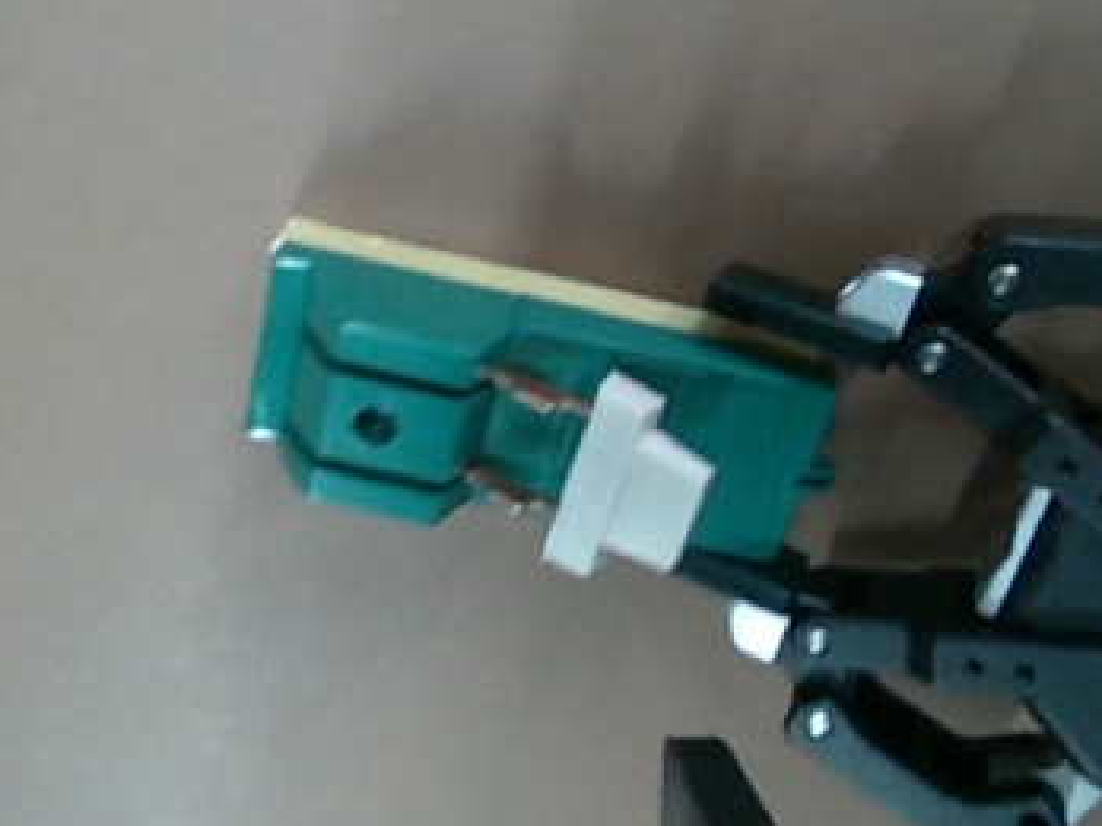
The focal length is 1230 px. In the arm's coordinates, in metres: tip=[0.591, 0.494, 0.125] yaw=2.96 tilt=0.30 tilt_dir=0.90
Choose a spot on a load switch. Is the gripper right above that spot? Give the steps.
Load switch: pixel (525, 427)
Where the gripper would land: (388, 477)
Error right in the picture ~ 0.026 m
Error up in the picture ~ 0.006 m
Picture right, in the arm's axes = (cos(yaw), sin(yaw)) = (cos(2.96), sin(2.96)) = (-0.984, 0.181)
Picture up, in the arm's axes = (-sin(yaw), cos(yaw)) = (-0.181, -0.984)
Move = error right * picture right + error up * picture up = 0.026 * (-0.984, 0.181) + 0.006 * (-0.181, -0.984) = (-0.027, -0.001) m
New position = tip + move = (0.591, 0.494) + (-0.027, -0.001) = (0.564, 0.493) m
Distance to move = sqrt((-0.027)**2 + (-0.001)**2) = 0.027 m
Lined up (within 0.02 m)? 0.027 >= 0.02, so no
